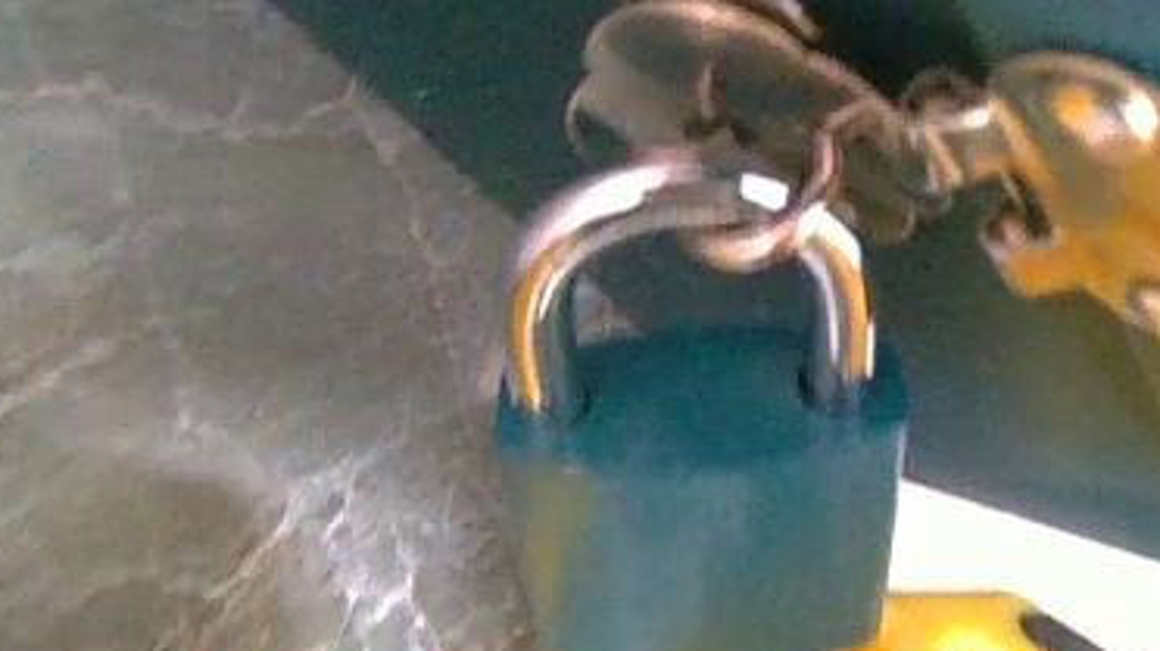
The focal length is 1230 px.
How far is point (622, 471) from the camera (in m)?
0.081
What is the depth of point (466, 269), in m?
0.106
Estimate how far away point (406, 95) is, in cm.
9.4
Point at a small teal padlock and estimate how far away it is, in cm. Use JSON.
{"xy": [703, 478], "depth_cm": 8.1}
